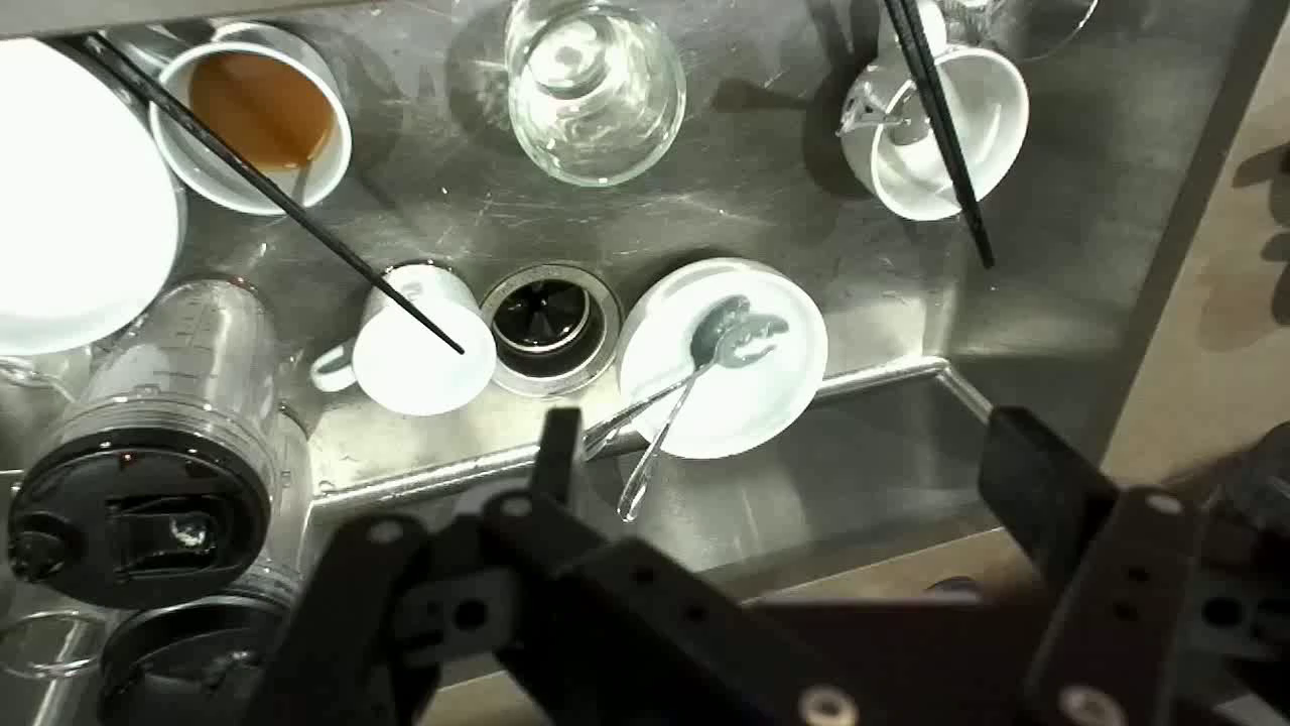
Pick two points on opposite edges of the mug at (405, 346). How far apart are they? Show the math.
True span ~ 9.8 cm
Opposite edges: (363, 312), (471, 400)
Span in pixels = sqrt((471 - 363)**2 + (400 - 312)**2) = 139 px
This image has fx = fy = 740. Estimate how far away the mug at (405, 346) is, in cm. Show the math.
Distance = focal length * true span / span in pixels = 740 * 9.8 / 139 = 52.2 cm
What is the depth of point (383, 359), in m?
0.52
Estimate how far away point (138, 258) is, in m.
0.42
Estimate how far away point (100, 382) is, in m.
0.38
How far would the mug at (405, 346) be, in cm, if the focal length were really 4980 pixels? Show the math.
Distance = focal length * true span / span in pixels = 4980 * 9.8 / 139 = 351.1 cm
